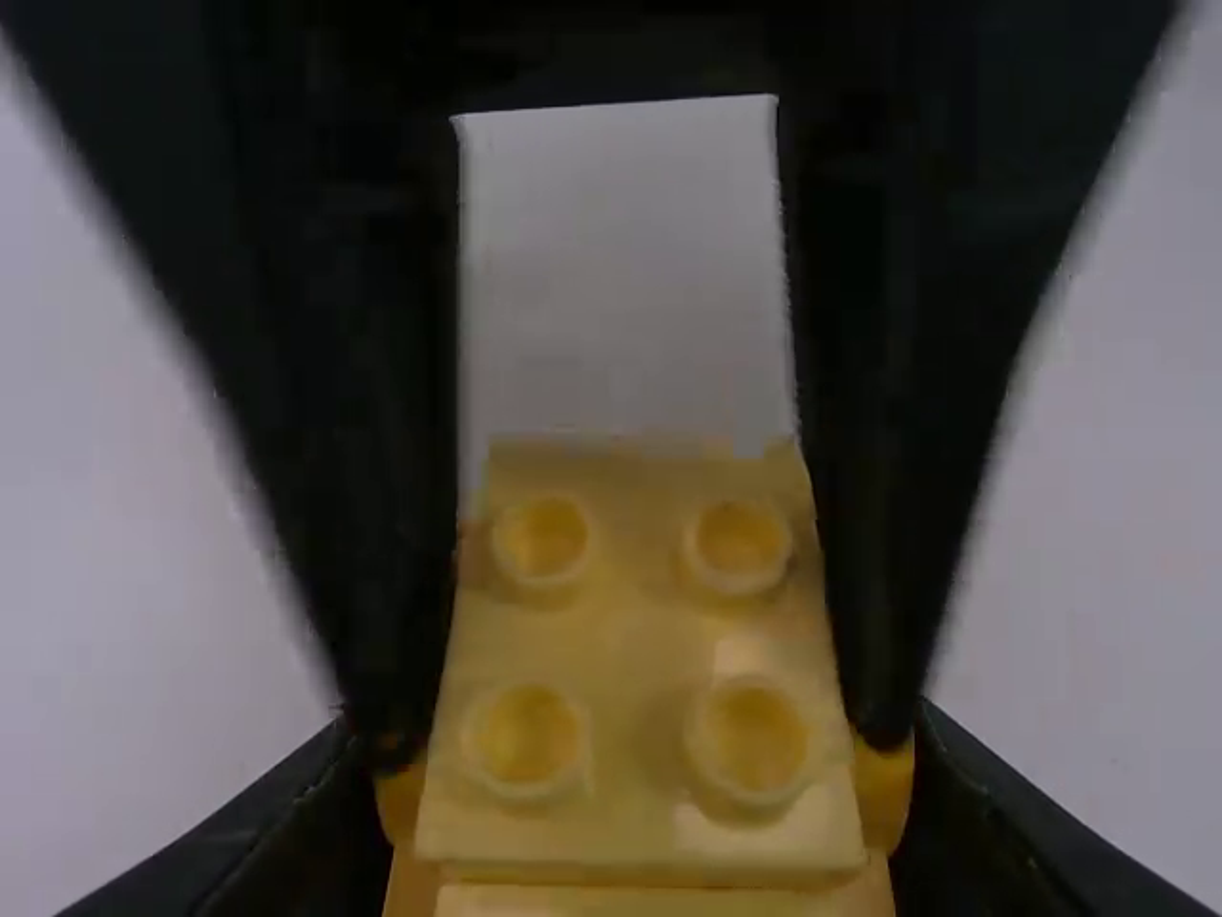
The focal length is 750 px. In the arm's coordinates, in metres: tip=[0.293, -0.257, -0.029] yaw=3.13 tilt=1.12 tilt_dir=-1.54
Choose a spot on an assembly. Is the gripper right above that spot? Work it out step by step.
Assembly: pixel (644, 640)
Spot straight below the gripper: (631, 736)
Offset right in the image ≈ 0.004 m
Offset up in the image ≈ -0.005 m, ignoring height (the point only appears above the landing spot because of the viewpoint)
Image right, in the arm's axes = (cos(yaw), sin(yaw)) = (cos(3.13), sin(3.13)) = (-1.000, 0.012)
Image up, in the arm's axes = (-sin(yaw), cos(yaw)) = (-0.012, -1.000)
Move = offset right × image right + offset up × image up = 0.004 × (-1.000, 0.012) + (-0.005) × (-0.012, -1.000) = (-0.004, 0.005) m
New position = tip + move = (0.293, -0.257) + (-0.004, 0.005) = (0.289, -0.252) m
Distance to move = √((-0.004)² + 0.005²) = 0.006 m
Lined up (within 0.02 m)? 0.006 < 0.02, so yes
